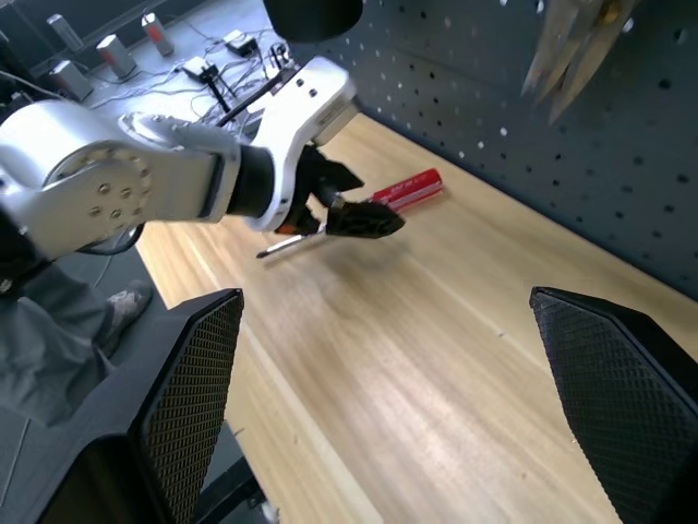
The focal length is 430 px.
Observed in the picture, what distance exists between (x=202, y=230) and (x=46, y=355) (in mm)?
698

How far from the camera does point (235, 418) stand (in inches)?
12.59

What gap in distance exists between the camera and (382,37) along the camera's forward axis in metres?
0.37

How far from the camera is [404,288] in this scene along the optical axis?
0.34 meters

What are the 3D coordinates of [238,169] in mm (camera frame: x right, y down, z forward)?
(-65, -57, 267)

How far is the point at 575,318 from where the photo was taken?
0.09 meters

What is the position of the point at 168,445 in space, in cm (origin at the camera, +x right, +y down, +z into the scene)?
(-2.7, 2.8, 6.5)

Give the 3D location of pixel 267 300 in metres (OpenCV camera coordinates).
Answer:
(-0.066, 0.033, 0.375)

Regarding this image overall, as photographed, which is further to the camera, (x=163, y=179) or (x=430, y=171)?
(x=430, y=171)

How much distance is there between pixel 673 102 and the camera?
0.667 ft

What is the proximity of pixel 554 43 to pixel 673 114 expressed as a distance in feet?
0.23

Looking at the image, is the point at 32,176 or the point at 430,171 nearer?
the point at 32,176

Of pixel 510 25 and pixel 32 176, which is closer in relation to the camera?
pixel 32 176

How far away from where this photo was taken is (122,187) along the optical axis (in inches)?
8.52

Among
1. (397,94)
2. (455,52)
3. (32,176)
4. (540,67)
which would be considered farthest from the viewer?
(397,94)

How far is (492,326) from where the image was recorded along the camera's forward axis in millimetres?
302

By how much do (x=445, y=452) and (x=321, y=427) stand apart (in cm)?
8.5

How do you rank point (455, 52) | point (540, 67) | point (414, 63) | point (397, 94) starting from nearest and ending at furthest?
point (540, 67), point (455, 52), point (414, 63), point (397, 94)

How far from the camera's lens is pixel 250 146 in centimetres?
27.8

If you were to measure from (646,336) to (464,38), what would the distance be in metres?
0.27

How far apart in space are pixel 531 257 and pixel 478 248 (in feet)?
0.13

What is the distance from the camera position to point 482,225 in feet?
1.16

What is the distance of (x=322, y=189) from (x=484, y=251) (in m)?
0.14
